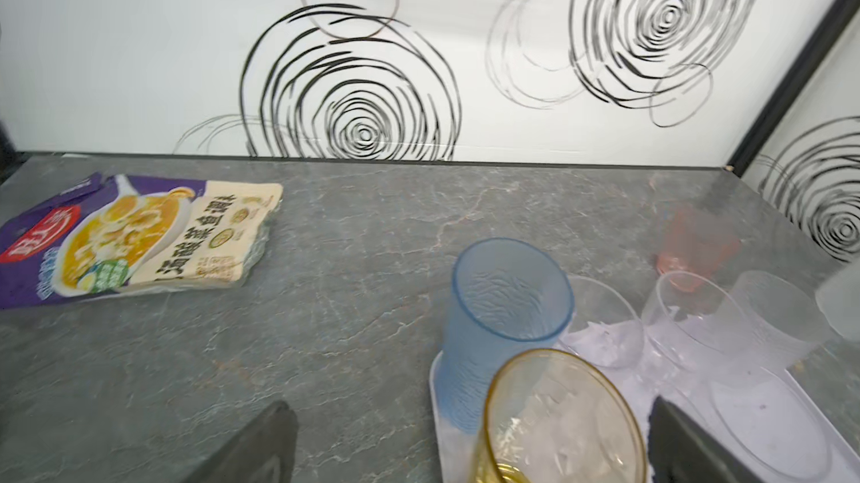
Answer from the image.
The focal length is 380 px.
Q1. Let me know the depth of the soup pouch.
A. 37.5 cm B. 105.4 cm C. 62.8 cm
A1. A. 37.5 cm

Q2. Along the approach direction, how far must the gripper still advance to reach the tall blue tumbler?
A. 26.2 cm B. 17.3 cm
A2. B. 17.3 cm

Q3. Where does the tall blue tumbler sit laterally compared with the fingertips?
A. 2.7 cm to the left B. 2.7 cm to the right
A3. B. 2.7 cm to the right

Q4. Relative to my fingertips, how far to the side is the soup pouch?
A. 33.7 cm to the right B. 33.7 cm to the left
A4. B. 33.7 cm to the left

